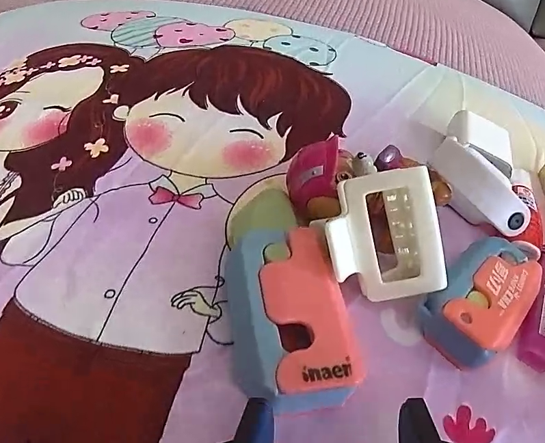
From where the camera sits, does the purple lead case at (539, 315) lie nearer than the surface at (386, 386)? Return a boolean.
false
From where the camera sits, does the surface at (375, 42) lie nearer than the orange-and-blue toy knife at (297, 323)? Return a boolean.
false
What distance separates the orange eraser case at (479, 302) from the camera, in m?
0.157 metres
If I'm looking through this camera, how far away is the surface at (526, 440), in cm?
13.1 centimetres
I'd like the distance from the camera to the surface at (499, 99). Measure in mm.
335 millimetres
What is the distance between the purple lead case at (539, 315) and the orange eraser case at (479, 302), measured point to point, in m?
0.045 metres
